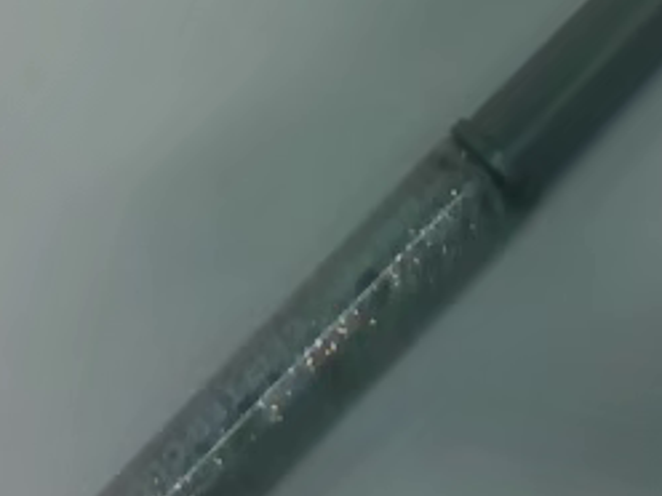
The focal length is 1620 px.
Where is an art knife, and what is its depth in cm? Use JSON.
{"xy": [316, 374], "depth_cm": 19.8}
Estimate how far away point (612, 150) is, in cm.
20.3
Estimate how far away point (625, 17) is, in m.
0.195
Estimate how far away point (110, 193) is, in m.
0.217
